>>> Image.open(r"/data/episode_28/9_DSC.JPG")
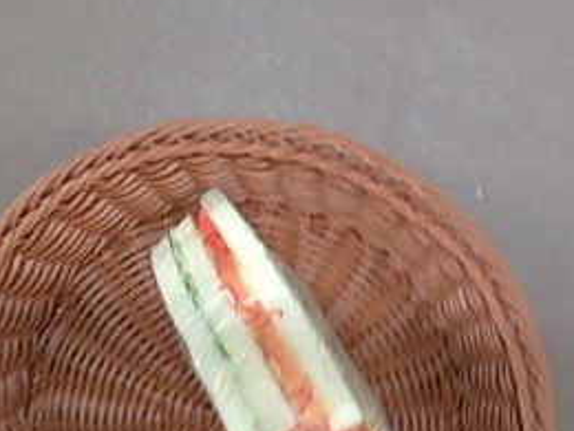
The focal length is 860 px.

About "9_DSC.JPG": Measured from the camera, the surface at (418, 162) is 0.43 meters away.
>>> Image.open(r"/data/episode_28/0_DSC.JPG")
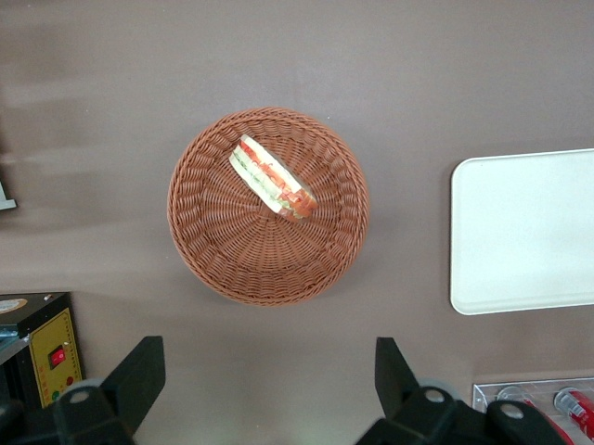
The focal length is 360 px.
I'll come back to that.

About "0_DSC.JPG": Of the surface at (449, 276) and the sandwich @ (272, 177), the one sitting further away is the surface at (449, 276).
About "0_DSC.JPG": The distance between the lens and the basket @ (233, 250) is 0.58 meters.
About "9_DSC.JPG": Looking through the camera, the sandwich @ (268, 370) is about 0.33 meters away.
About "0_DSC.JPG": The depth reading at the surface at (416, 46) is 0.53 meters.
